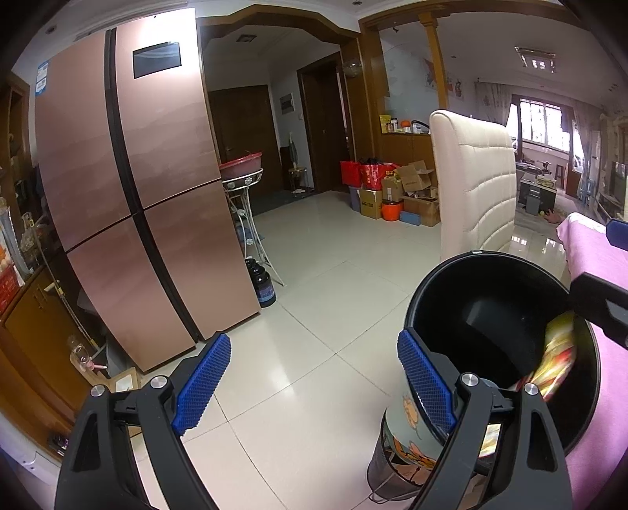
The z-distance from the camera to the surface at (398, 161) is 2.25 m.
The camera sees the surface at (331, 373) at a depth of 1.01 m.
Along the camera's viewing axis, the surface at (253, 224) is 1.57 m out.
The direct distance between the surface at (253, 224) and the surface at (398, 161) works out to 1.66 m.
